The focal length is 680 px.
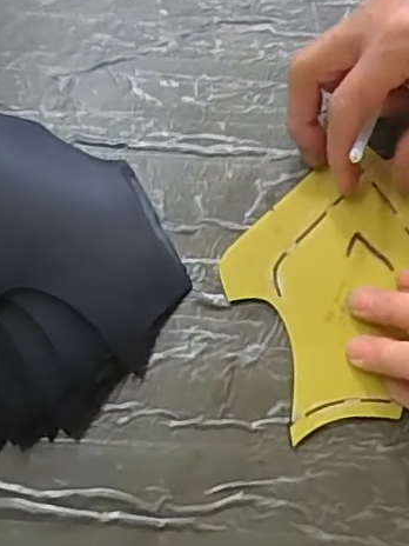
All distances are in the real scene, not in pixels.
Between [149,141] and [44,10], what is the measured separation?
0.106 m

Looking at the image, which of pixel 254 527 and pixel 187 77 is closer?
pixel 254 527

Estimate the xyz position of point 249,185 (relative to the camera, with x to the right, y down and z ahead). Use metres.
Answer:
(0.024, -0.045, 0.352)

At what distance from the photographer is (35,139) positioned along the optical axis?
0.353 metres

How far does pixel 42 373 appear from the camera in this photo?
1.027ft

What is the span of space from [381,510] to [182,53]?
257 mm

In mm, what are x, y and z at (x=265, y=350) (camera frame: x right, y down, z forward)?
(30, 37, 326)

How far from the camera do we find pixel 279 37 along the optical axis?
0.377 meters

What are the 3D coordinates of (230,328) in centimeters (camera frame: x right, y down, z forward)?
(1.3, 2.7, 33.1)

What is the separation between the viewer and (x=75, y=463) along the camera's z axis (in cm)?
32.0

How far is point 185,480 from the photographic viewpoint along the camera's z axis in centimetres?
31.2

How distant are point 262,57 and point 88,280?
156 mm

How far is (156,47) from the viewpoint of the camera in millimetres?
383

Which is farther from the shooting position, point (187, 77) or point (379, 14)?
point (187, 77)

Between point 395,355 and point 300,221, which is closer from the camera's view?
point 395,355

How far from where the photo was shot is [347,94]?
0.305 m

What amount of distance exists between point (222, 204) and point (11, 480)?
0.165m

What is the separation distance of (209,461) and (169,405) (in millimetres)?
32

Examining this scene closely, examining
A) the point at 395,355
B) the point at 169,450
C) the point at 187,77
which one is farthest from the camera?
the point at 187,77

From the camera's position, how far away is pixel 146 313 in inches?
13.07

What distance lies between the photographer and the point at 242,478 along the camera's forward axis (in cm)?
31.0

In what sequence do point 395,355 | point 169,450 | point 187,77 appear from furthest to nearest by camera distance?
point 187,77 → point 169,450 → point 395,355

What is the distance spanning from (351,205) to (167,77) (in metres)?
0.124
